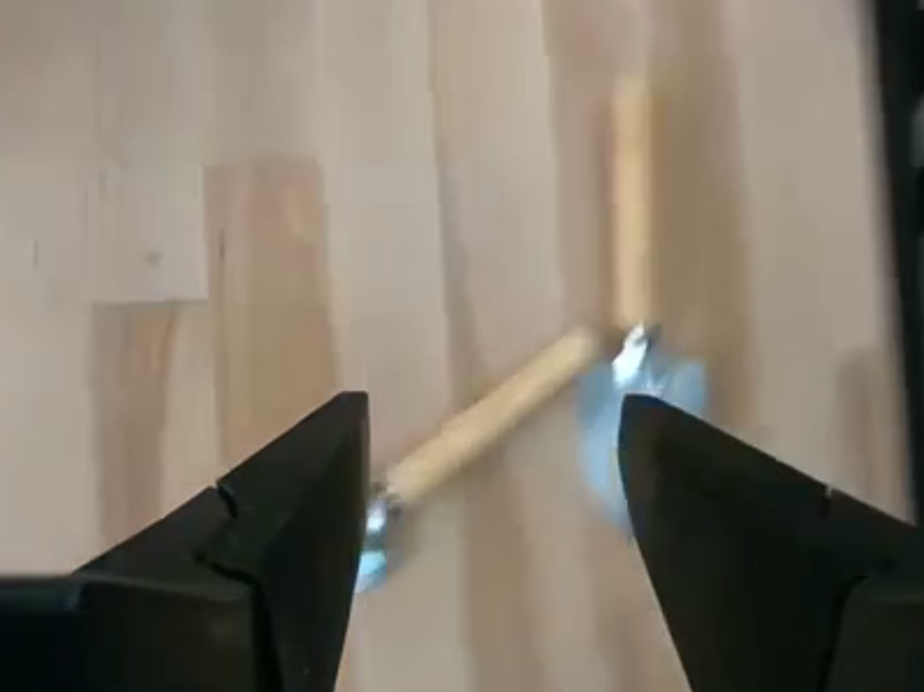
In this image, is the wooden handle at <482, 424> less than 10 centimetres from the tips of the fingers? True or false?
Answer:
False.
